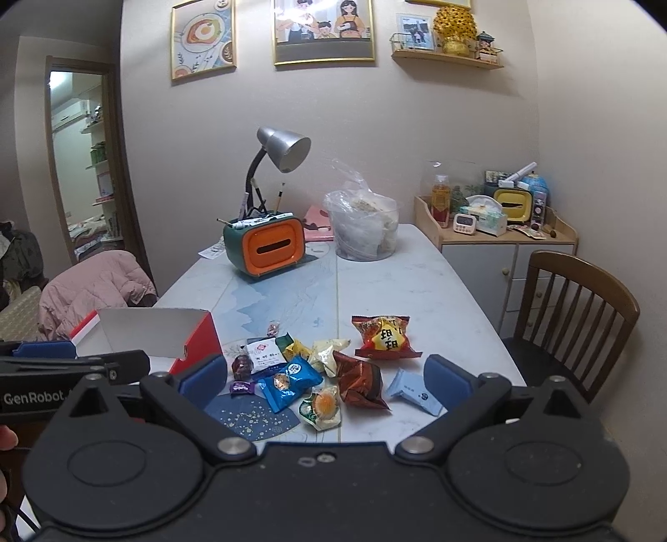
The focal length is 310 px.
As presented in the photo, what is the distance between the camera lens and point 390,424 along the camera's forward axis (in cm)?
38.1

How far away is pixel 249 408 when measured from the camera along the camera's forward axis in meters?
0.420

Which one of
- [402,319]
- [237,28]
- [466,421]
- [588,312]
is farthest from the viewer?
[237,28]

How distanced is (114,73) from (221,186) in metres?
2.193

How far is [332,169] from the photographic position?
1.151 meters

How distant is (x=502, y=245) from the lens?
0.909 meters

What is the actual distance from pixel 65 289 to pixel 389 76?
1.489m

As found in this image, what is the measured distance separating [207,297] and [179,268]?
749 mm

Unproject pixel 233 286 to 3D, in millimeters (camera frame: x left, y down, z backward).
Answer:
(246, 6, -783)

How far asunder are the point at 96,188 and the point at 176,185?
2574 mm

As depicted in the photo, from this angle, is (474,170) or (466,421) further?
(474,170)

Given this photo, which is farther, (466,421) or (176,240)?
(176,240)

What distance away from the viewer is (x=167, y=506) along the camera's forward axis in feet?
0.117

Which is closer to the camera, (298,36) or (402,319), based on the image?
(402,319)

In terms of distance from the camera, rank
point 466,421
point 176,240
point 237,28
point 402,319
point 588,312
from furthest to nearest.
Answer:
point 176,240
point 237,28
point 588,312
point 402,319
point 466,421

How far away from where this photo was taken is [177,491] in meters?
0.040

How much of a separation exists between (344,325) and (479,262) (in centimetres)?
59.5

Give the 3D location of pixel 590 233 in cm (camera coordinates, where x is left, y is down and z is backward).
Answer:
(-95.6, -18.5, -81.2)

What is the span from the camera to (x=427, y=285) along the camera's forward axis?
71.8 cm

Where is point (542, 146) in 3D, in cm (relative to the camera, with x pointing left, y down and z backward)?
(-93.8, -60.2, -101.2)

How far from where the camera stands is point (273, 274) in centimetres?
83.2

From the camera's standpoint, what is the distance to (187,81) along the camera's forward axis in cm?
97.5

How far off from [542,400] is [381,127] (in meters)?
1.191
